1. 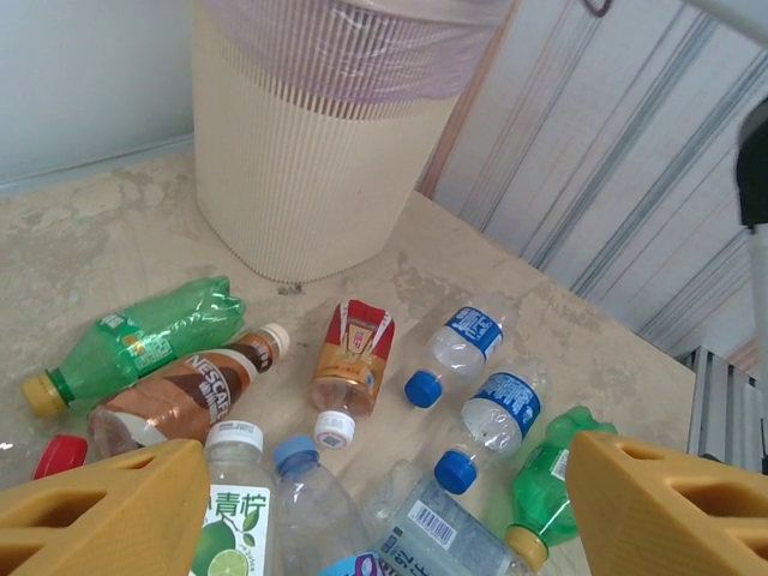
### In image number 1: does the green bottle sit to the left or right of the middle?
Left

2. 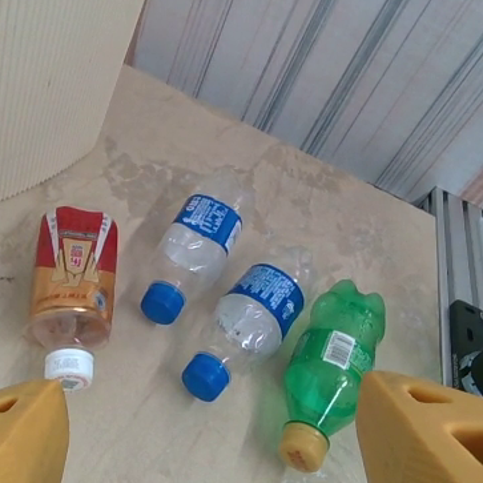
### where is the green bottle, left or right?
Right

